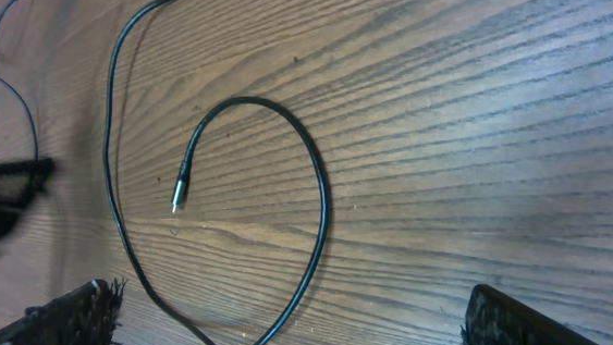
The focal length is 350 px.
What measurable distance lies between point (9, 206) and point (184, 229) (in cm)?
15.2

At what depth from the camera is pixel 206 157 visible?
276mm

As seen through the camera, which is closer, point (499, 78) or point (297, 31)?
point (499, 78)

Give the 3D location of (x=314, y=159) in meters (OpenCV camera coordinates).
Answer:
(0.004, -0.008, 0.218)

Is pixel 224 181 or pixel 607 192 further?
pixel 224 181

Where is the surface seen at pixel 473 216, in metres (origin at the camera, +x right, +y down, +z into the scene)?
(0.080, 0.021, 0.172)

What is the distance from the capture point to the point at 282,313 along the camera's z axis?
235 millimetres

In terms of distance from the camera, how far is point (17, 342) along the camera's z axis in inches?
2.39

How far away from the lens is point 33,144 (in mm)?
476

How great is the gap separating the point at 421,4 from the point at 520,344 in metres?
0.162

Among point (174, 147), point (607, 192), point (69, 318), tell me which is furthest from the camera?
point (174, 147)

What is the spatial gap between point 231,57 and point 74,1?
0.271 meters

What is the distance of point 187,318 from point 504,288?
0.246 metres

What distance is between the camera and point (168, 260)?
0.311 m

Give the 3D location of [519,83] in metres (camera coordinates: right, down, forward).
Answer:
(0.095, -0.040, 0.159)

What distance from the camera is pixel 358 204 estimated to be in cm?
20.6

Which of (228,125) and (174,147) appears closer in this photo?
(228,125)

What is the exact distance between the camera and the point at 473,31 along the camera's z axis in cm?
16.9

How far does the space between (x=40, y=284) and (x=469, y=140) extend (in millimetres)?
577

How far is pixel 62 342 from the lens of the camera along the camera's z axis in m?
0.071

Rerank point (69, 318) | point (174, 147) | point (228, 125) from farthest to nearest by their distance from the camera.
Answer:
point (174, 147), point (228, 125), point (69, 318)

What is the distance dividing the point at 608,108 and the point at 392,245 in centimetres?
11.2

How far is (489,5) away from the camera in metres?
0.164
